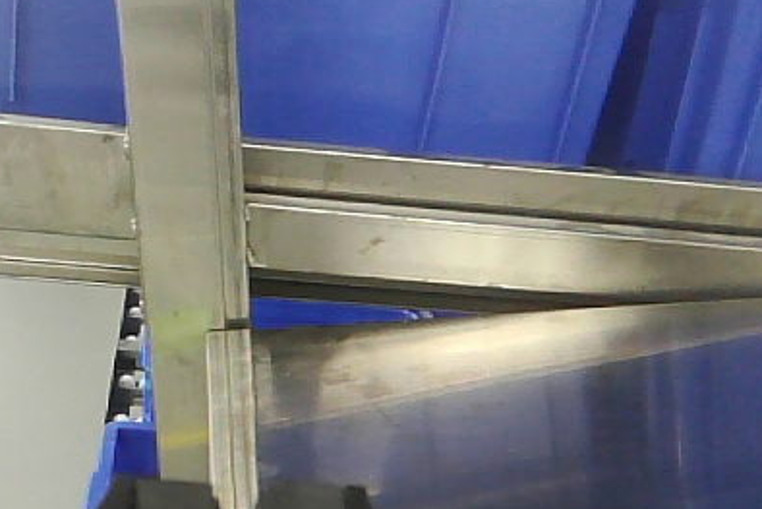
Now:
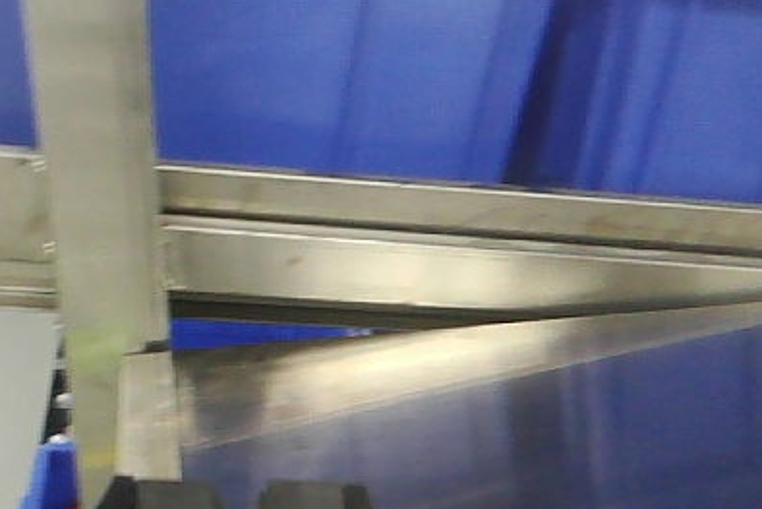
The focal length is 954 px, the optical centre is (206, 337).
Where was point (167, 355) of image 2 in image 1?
[247, 333]
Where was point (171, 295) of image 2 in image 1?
[251, 273]
